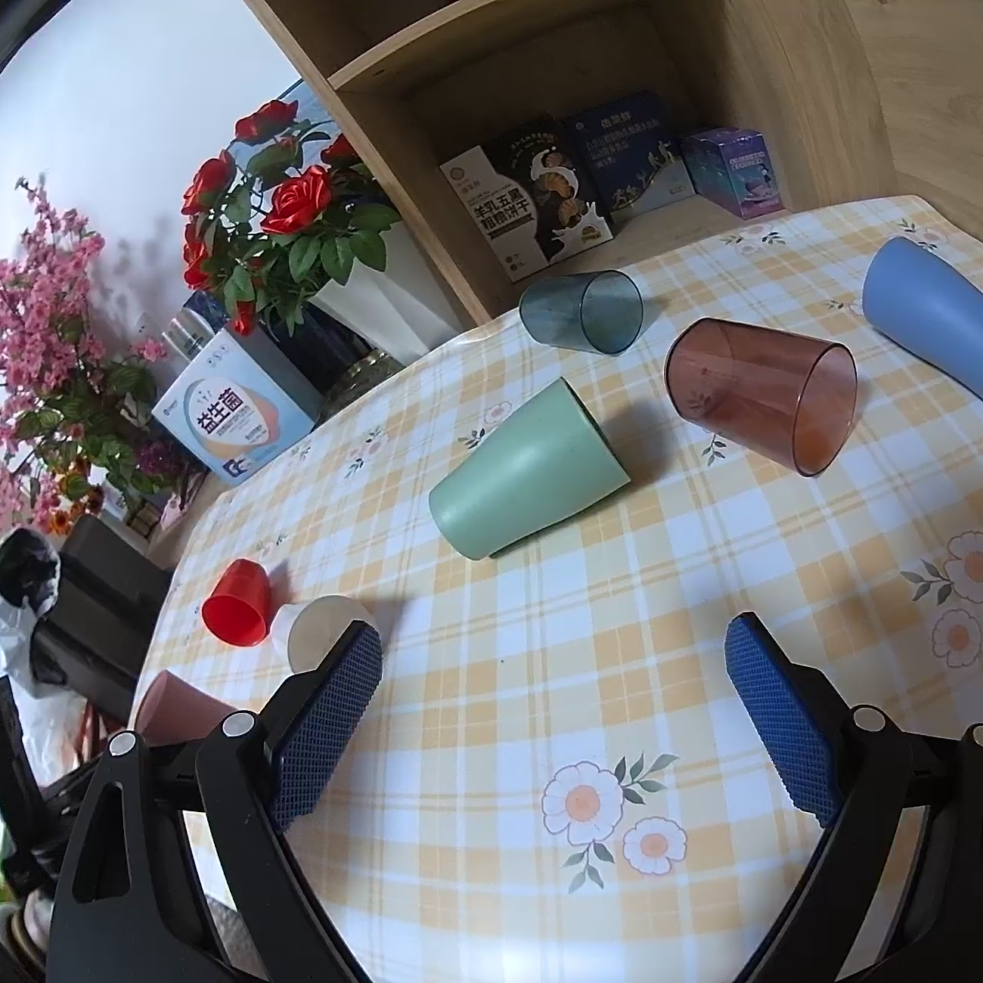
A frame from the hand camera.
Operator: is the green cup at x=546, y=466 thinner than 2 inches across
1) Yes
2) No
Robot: 2
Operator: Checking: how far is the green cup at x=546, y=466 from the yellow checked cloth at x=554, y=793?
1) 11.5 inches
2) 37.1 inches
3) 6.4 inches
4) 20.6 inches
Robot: 3
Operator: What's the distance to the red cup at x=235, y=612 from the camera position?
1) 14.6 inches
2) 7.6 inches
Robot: 1
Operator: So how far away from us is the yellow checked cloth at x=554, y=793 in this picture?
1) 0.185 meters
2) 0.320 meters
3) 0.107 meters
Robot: 1
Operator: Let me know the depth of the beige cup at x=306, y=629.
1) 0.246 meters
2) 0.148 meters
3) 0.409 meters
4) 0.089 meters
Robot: 1
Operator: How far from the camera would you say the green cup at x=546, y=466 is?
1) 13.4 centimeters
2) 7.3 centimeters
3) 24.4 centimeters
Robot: 3
